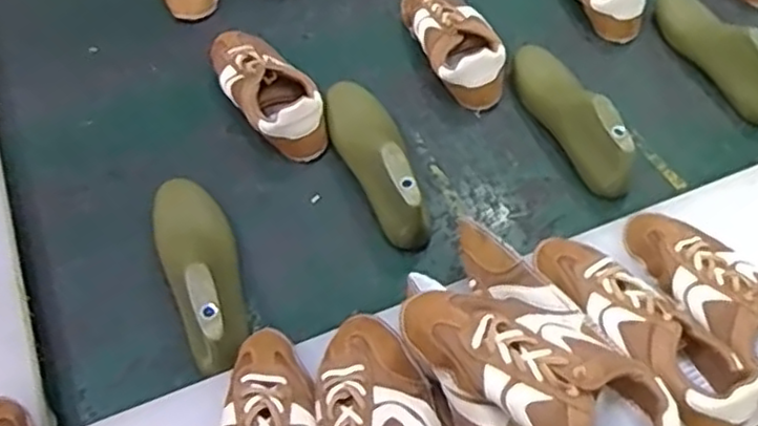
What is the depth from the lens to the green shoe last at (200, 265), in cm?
73.9
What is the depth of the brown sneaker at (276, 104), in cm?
89.7
